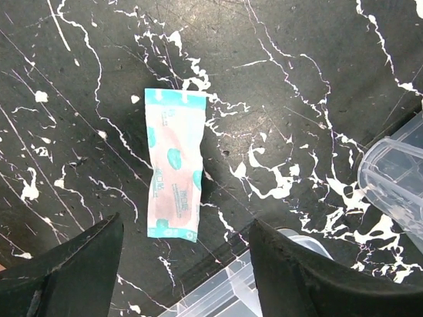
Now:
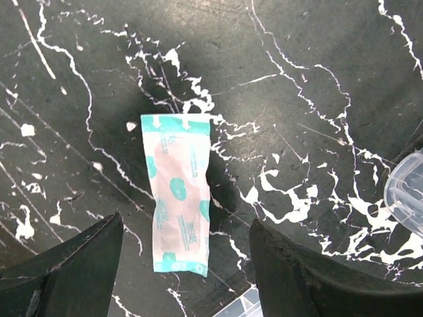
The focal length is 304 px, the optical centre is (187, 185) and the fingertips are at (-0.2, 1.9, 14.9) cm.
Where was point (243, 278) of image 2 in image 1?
[228, 250]
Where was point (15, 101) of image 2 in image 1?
[31, 68]
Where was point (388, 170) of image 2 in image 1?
[362, 154]
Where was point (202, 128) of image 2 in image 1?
[199, 102]
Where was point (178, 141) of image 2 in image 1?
[177, 115]
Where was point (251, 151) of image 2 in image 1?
[241, 129]
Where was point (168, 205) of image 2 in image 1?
[164, 174]
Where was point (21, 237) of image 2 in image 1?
[26, 198]
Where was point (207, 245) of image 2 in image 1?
[198, 213]
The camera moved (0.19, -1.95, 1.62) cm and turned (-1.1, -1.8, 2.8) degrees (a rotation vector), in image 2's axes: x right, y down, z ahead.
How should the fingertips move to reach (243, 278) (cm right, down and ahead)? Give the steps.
Same point in image 1: (228, 250)
Lens distortion: small
Without the rotation = (228, 250) rotated by (1.1, 1.8, -2.8) degrees = (241, 242)
Parallax in y = 242 - 278 = -36 px
Pixels from centre = 242 - 185 = 57 px
Depth = (focal length * move down - pixels from centre * move ahead) / parallax = (304 * (-1.95) - 57 * 1.62) / (-36) = (-592.8 - 92.34) / (-36) = -685.14 / (-36) = 19.0 cm
Right of the camera = (x - centre x) * depth / focal length = (243 - 187) * 19.0 / 304 = 3.5 cm
Down from the camera = (y - centre y) * depth / focal length = (278 - 185) * 19.0 / 304 = 5.8 cm
Offset = (right, down, depth) - fingertips = (3.5, 5.8, 19.0) - (-0.2, 1.9, 14.9) = (3.7, 3.9, 4.1) cm
If I closed now, would that point be between the fingertips? no
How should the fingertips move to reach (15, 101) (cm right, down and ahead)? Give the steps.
Same point in image 1: (31, 68)
Lens distortion: small
Without the rotation = (31, 68) rotated by (1.1, 1.8, -2.8) degrees = (36, 71)
Parallax in y = 71 - 101 = -30 px
Pixels from centre = 71 - 185 = -114 px
Depth = (focal length * move down - pixels from centre * move ahead) / parallax = (304 * (-1.95) - (-114) * 1.62) / (-30) = (-592.8 - (-184.68)) / (-30) = -408.12 / (-30) = 13.6 cm
Right of the camera = (x - centre x) * depth / focal length = (15 - 187) * 13.6 / 304 = -7.7 cm
Down from the camera = (y - centre y) * depth / focal length = (101 - 185) * 13.6 / 304 = -3.8 cm
Offset = (right, down, depth) - fingertips = (-7.7, -3.8, 13.6) - (-0.2, 1.9, 14.9) = (-7.5, -5.7, -1.3) cm
If I closed now, would that point be between the fingertips? no
